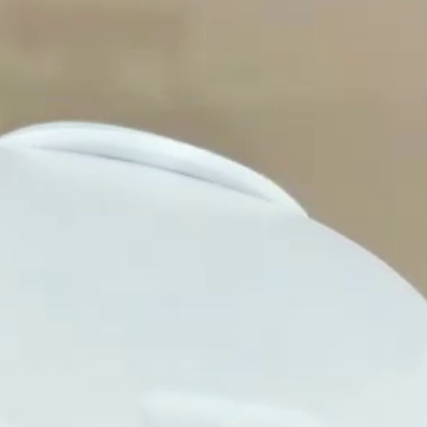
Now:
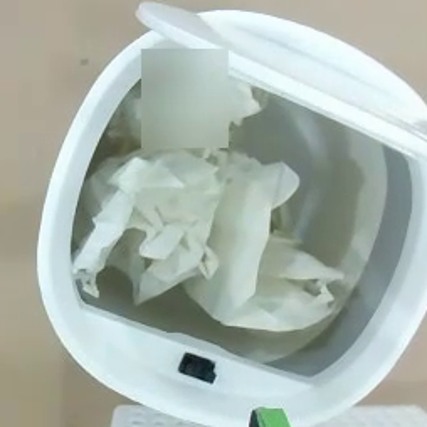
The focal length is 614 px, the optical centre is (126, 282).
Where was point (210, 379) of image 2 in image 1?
out of view
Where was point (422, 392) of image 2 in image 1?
out of view
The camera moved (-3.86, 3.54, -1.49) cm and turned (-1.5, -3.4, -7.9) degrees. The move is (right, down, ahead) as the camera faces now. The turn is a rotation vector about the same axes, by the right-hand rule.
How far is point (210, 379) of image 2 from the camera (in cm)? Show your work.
Same point in image 1: out of view, so can't triangulate
Depth ≈ 20.5 cm
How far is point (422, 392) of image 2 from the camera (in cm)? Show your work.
Same point in image 1: out of view, so can't triangulate
Depth ≈ 35.4 cm
